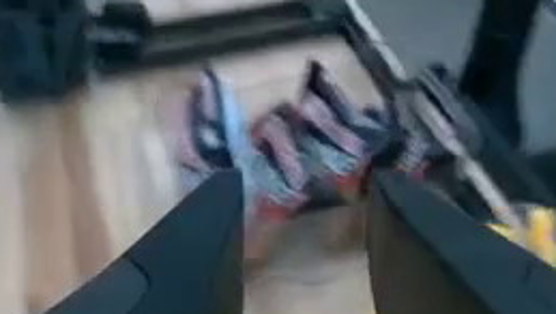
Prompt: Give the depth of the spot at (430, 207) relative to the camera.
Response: 9.2 centimeters

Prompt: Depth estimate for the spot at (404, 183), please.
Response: 10.1 centimeters

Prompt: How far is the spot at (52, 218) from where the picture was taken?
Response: 65.2 centimeters

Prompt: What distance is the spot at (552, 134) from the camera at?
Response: 187.8 centimeters

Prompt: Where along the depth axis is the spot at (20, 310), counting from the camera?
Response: 58.4 centimeters

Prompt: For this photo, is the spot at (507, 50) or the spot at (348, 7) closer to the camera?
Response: the spot at (348, 7)

